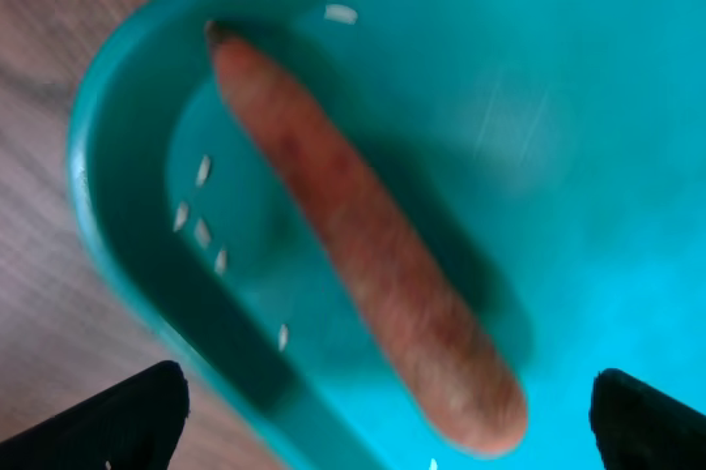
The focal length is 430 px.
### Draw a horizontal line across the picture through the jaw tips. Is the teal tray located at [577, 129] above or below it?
above

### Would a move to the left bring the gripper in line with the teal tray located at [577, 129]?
no

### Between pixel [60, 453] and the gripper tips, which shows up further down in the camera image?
pixel [60, 453]

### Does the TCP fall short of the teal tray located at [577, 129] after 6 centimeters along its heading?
no

